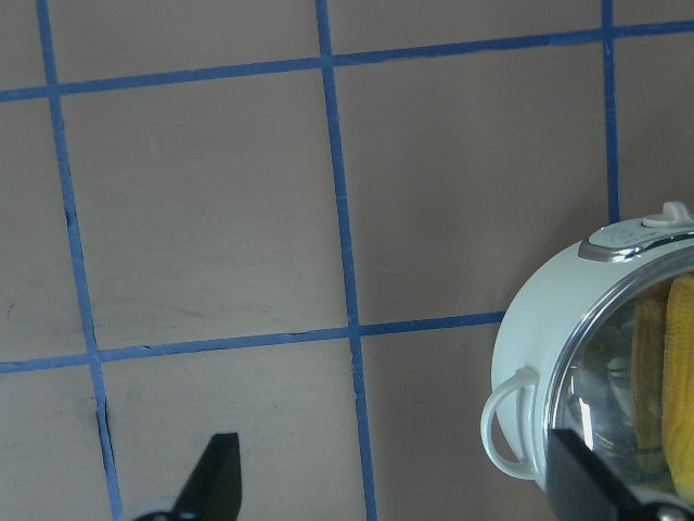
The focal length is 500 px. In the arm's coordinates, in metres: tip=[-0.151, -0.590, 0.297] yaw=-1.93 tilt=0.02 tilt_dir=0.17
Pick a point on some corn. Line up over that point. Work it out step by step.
Corn: pixel (678, 364)
Where the gripper would land: (367, 296)
Offset right in the image: about 0.234 m
Offset up in the image: about -0.041 m
Image right, in the arm's axes = (cos(yaw), sin(yaw)) = (cos(-1.93), sin(-1.93)) = (-0.352, -0.936)
Image up, in the arm's axes = (-sin(yaw), cos(yaw)) = (0.936, -0.352)
Move = offset right * image right + offset up * image up = 0.234 * (-0.352, -0.936) + (-0.041) * (0.936, -0.352) = (-0.121, -0.205) m
Goal = tip + move = (-0.151, -0.590) + (-0.121, -0.205) = (-0.272, -0.795) m
Distance to move = sqrt((-0.121)^2 + (-0.205)^2) = 0.238 m
Lined up before the move (within 0.02 m)? 0.238 >= 0.02, so no
